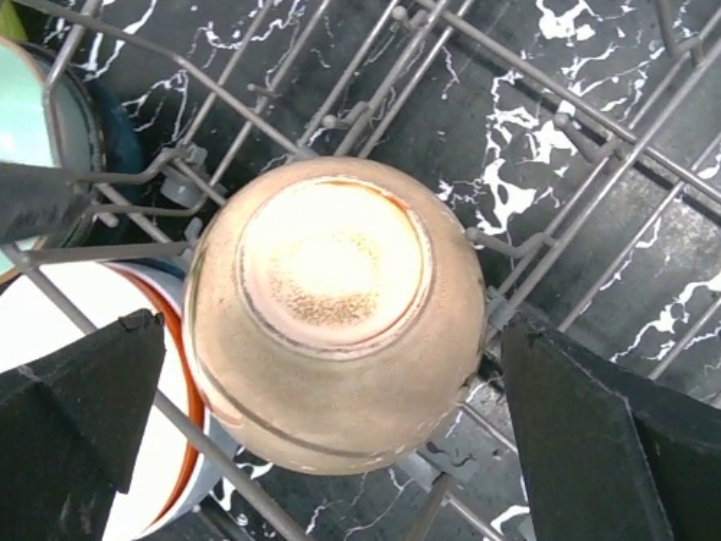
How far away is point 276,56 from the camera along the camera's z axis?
1.093ft

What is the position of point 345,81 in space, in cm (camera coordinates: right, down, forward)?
(-0.7, -9.5, 31.1)

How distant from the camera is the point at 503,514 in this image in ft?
1.035

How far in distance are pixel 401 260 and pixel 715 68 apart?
18.2 cm

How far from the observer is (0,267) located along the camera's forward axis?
29.0cm

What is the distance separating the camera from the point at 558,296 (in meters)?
0.297

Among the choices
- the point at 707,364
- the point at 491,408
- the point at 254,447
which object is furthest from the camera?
the point at 491,408

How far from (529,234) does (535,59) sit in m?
0.082

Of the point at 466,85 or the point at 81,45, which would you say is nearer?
the point at 466,85

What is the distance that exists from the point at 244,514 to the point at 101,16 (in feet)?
0.998

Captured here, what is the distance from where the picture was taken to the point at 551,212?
0.295 meters

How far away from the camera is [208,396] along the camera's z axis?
20.1 centimetres

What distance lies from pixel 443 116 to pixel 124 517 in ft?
0.741

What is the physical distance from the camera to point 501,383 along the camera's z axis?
0.311 meters

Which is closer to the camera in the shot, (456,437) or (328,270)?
(328,270)

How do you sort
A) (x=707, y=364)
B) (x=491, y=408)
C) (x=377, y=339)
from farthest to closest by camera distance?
1. (x=491, y=408)
2. (x=707, y=364)
3. (x=377, y=339)

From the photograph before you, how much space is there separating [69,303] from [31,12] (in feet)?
0.918

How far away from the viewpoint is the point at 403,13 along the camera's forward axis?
0.309 meters

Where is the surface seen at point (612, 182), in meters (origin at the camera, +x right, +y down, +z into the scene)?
(0.116, -0.040, 0.285)

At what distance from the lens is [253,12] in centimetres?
33.5

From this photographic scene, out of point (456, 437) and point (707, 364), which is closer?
point (707, 364)

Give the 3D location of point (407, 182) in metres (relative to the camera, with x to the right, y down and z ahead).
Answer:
(0.016, -0.029, 0.206)

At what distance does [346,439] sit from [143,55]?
27.2 centimetres
